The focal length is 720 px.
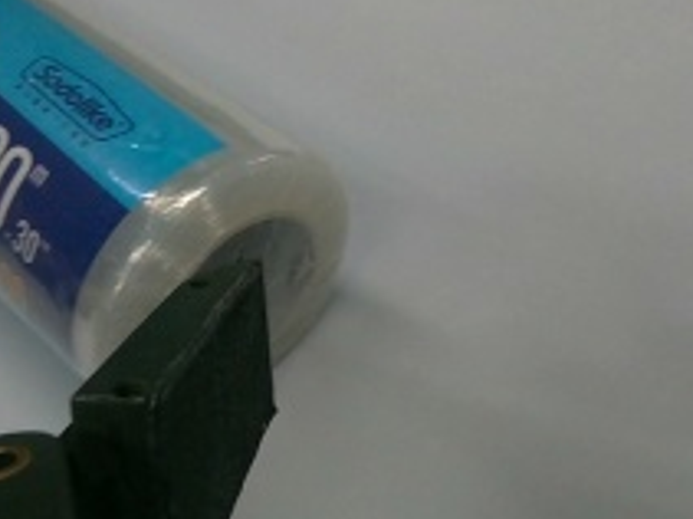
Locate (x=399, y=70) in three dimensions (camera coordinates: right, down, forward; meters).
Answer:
(0.016, -0.056, 0.213)

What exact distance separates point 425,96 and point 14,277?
0.120 meters

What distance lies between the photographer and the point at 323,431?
148mm

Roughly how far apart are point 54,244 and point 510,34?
15.3 cm

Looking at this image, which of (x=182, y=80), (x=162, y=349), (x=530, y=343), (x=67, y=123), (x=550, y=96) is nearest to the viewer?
(x=162, y=349)

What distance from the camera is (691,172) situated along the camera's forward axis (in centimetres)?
17.7

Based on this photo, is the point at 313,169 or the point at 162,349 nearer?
the point at 162,349

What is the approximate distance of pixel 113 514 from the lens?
0.228 feet

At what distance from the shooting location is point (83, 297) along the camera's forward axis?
11.8cm

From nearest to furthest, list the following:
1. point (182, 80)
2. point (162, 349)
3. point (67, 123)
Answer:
point (162, 349) < point (67, 123) < point (182, 80)

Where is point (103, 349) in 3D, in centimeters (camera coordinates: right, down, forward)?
(-3.8, 1.4, 11.9)

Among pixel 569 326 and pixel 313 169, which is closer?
pixel 313 169

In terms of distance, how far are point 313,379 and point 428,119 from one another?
84 mm

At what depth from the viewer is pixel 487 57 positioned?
0.212 meters

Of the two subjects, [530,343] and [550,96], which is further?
[550,96]

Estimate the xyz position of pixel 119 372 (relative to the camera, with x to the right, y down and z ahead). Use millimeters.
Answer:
(-21, 11, 71)

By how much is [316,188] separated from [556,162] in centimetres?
8.0

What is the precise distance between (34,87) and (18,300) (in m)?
0.037

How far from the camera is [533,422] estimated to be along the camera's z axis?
0.469 feet

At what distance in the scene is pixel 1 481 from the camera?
0.065 m

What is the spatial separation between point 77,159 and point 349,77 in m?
0.107

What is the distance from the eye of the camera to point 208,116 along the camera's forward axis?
0.130m

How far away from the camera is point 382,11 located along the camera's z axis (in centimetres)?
23.1
